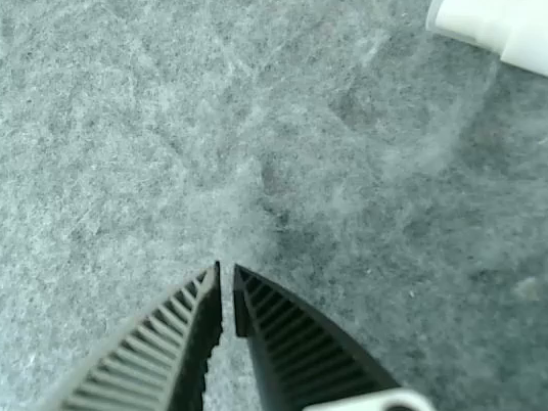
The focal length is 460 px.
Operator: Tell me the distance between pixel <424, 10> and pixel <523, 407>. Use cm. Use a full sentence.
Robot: Going straight from pixel <424, 10> to pixel <523, 407> covers 12 cm.
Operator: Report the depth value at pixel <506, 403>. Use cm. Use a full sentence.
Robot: Pixel <506, 403> has a depth from the camera of 13 cm.
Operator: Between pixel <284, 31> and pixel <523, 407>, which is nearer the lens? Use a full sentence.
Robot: In the depth comparison of pixel <523, 407> and pixel <284, 31>, the closer one is pixel <523, 407>.
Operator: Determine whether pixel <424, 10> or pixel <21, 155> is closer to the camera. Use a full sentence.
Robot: Of pixel <424, 10> and pixel <21, 155>, the camera is closer to pixel <424, 10>.
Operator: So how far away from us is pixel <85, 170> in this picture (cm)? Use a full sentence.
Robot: The picture puts pixel <85, 170> at a depth of 16 cm.
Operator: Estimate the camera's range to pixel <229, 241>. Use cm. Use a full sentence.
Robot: The depth of pixel <229, 241> is 15 cm.
